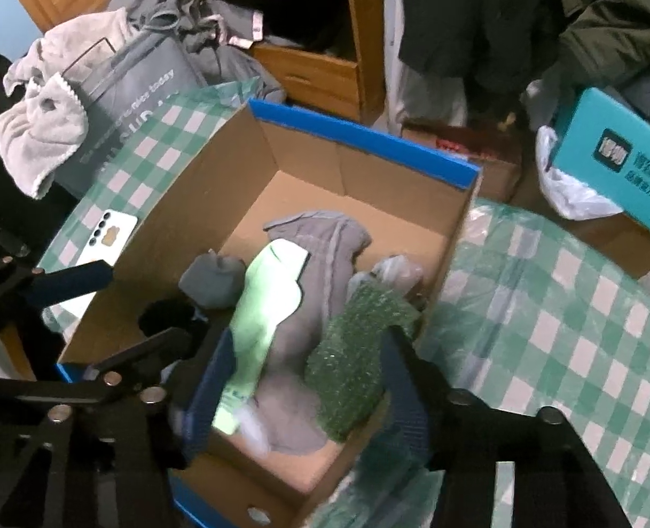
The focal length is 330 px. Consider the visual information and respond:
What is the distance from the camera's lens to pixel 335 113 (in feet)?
2.78

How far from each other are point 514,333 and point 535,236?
0.10 metres

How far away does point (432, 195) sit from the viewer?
0.27 meters

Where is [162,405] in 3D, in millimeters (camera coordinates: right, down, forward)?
(-41, 37, 72)

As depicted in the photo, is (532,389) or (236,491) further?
(532,389)

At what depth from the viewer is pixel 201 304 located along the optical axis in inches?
11.81

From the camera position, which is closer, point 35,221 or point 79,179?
point 79,179

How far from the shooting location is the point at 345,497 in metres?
0.23

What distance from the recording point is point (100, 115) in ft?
1.34

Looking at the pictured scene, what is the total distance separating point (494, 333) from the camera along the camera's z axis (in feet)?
0.85

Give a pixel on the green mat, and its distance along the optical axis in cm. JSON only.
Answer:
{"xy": [355, 363], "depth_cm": 21.3}

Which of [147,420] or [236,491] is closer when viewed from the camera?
[147,420]

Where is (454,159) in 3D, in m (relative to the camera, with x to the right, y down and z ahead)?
(0.095, -0.075, 0.219)

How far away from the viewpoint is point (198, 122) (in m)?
0.44

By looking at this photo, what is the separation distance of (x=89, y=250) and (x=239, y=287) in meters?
0.26

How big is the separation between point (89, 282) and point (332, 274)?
182 millimetres

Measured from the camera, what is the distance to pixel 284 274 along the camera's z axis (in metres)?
0.26

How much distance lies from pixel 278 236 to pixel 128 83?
1.378 feet
